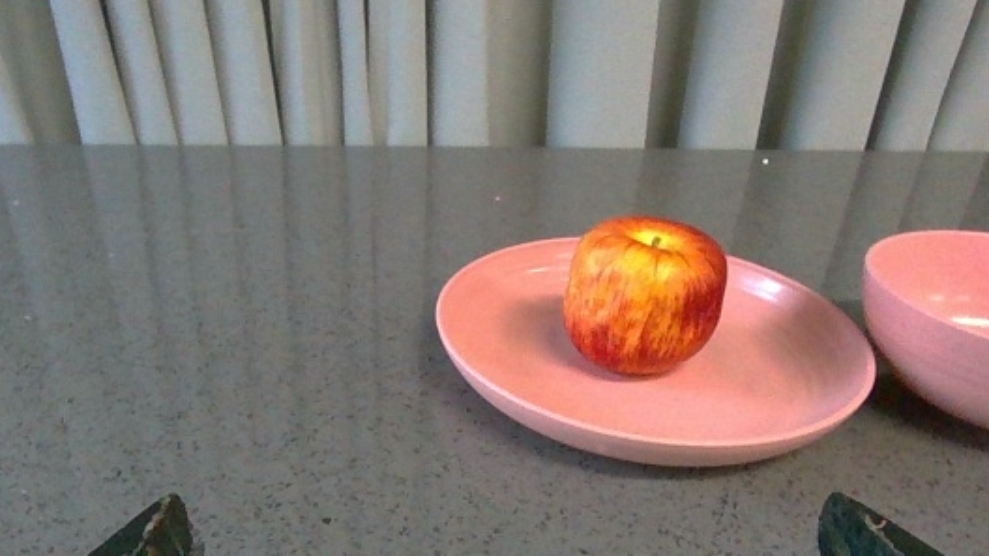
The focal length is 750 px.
Q: Locate the apple first; is the bowl at (943, 291) on its left or right side in the image?
A: right
Q: Going by the image alone, is the bowl at (943, 291) on the right or the left of the plate at (785, 369)?
A: right
